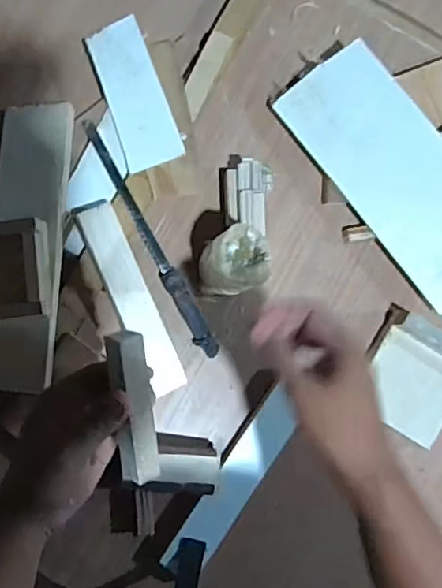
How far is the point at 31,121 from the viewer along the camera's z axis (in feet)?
1.895

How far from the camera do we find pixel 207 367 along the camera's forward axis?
63.0cm

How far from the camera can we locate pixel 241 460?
61.7cm

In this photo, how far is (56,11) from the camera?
635 millimetres

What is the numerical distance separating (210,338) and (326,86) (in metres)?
0.321

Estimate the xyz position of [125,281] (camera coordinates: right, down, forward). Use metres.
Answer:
(-0.109, -0.013, 0.585)

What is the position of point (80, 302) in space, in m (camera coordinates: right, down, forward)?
(-0.160, 0.009, 0.588)

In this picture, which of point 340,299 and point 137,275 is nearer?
point 137,275

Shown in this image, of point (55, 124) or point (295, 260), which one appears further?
point (295, 260)

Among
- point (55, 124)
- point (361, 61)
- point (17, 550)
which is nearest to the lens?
point (17, 550)

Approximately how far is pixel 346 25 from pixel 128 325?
1.515 feet

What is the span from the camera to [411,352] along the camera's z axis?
0.657m

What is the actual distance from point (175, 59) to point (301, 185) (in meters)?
0.210

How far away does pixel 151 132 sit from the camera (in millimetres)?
607

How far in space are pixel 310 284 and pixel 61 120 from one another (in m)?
0.342

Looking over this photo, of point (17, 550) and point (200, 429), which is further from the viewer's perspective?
point (200, 429)

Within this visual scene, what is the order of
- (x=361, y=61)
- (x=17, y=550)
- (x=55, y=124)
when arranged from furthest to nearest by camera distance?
(x=361, y=61) → (x=55, y=124) → (x=17, y=550)

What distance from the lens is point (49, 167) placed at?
1.868ft

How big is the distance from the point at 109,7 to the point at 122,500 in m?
0.589

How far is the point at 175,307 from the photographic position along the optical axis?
627 mm

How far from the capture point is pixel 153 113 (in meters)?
0.606

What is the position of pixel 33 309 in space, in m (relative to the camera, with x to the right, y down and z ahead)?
(-0.191, 0.016, 0.519)

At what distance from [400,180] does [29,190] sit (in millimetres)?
423
